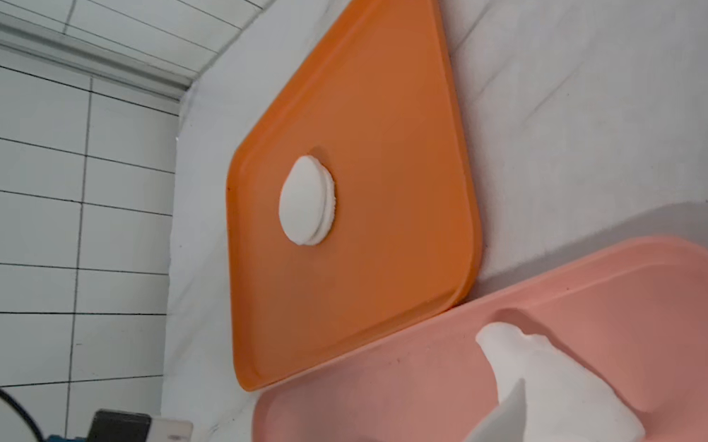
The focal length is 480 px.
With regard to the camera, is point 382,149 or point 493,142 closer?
point 493,142

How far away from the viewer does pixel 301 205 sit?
0.40 meters

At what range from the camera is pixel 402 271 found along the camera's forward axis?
0.30 meters

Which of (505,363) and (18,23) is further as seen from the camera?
(18,23)

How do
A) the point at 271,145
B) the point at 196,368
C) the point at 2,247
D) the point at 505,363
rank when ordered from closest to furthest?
the point at 505,363 < the point at 271,145 < the point at 196,368 < the point at 2,247

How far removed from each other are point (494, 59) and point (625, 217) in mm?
119

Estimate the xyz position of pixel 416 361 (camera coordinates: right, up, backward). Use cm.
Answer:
(3.8, -7.9, -27.7)

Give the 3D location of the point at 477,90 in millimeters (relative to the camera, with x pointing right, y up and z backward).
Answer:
(72, 69, -269)

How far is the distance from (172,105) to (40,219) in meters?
0.23

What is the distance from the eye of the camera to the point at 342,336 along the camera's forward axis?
1.137 feet

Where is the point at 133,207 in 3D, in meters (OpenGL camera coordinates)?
(-0.297, 0.012, -0.752)

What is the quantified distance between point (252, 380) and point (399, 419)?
8.14 inches

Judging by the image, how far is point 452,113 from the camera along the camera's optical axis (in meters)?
0.27

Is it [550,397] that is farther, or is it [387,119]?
[387,119]

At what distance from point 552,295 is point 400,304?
0.372ft

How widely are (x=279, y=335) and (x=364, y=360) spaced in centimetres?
13.1

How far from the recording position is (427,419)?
0.855ft

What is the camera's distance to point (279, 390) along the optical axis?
15.94 inches

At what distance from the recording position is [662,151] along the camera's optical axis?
172 mm

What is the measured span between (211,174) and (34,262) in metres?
0.24

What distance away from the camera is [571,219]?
20.3cm

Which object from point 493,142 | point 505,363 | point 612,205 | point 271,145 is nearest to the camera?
point 612,205

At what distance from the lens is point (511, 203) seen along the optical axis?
0.770 feet
